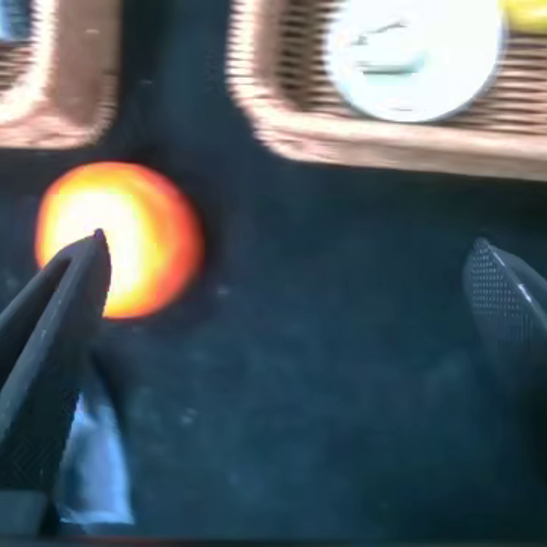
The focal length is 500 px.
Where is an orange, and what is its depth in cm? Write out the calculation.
Pixel: (113, 196)
Edge pixels: (54, 184), (185, 285)
Span in pixels = √((185 − 54)² + (285 − 184)²) = 165 px
True span ≈ 7.6 cm
Depth = focal length × true span ÷ span in pixels = 500 × 7.6 ÷ 165 = 23.0 cm
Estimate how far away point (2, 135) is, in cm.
25.9
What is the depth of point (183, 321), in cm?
27.0
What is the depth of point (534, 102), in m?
0.234
